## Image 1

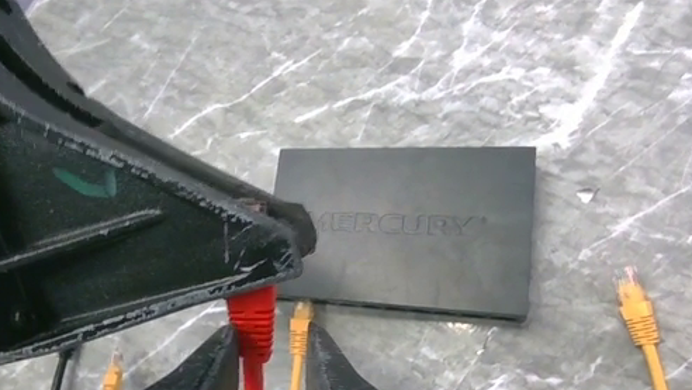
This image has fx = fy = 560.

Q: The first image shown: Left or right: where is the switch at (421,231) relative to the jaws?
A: right
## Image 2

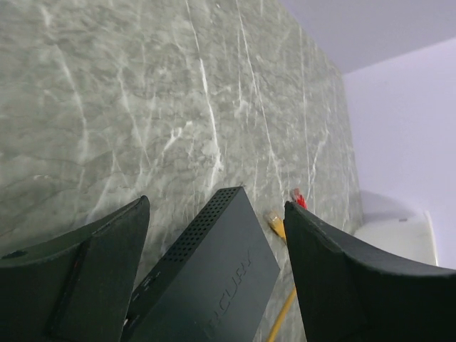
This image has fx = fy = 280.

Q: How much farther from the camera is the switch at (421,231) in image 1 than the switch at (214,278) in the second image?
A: 136 mm
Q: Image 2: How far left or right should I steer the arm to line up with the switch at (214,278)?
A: 2 mm left
